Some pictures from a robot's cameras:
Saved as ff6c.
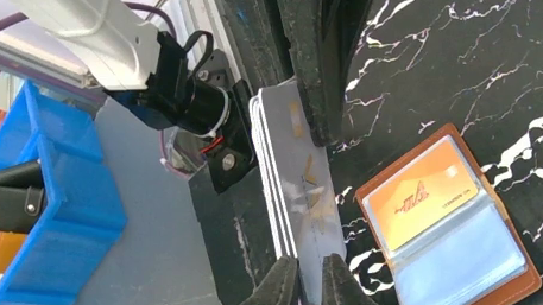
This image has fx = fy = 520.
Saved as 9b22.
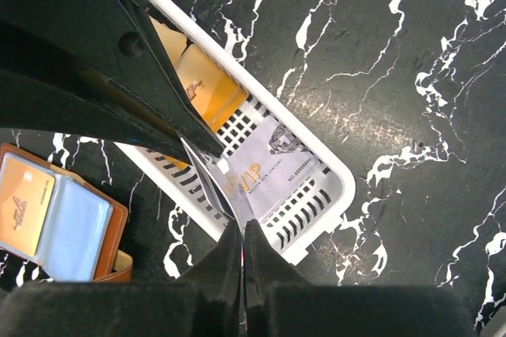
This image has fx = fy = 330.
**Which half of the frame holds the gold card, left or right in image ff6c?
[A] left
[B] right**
[B]

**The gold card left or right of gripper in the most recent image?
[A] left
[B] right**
[A]

